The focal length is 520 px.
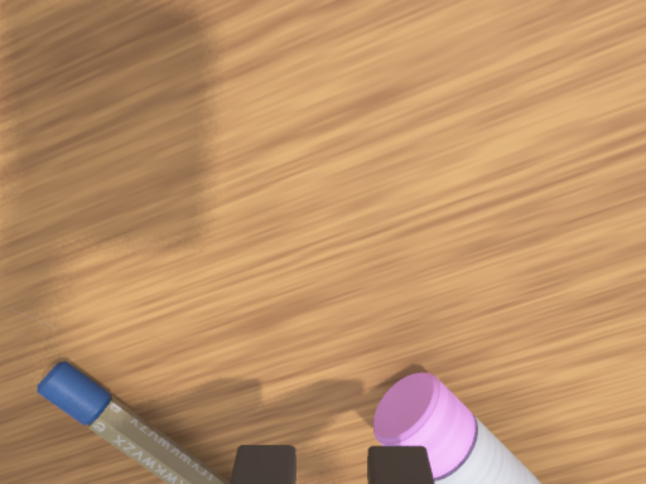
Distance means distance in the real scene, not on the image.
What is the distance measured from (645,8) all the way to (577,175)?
1.14 inches

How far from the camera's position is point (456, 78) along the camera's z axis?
0.09m

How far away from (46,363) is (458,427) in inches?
3.54

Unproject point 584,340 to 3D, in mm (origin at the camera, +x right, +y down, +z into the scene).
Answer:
(55, 21, 108)

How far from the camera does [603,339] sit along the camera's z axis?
10.8 cm

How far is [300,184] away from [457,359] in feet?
0.17

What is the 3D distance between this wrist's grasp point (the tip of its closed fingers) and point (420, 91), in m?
0.07

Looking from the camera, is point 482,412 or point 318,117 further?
point 482,412

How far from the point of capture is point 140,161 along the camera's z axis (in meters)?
0.10

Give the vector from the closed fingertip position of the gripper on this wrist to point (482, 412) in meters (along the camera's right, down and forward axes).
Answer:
(0.034, 0.000, 0.026)

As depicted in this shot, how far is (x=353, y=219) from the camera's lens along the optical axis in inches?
3.96

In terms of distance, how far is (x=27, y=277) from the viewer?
4.25 inches

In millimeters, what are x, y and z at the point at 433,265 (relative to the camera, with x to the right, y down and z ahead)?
(22, 5, 103)

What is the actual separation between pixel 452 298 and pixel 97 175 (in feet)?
0.24

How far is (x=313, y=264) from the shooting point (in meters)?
0.10

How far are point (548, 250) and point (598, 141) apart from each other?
22 mm

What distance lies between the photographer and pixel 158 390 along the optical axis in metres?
0.12

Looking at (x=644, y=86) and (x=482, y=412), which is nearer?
(x=644, y=86)

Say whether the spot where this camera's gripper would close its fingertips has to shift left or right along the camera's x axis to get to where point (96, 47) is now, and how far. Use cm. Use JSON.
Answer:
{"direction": "left", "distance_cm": 4.1}

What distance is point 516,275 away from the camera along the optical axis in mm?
103

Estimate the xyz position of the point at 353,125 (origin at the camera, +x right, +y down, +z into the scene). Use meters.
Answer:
(0.006, -0.021, 0.094)

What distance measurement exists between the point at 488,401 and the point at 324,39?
0.08 meters

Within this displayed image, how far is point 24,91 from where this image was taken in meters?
0.09
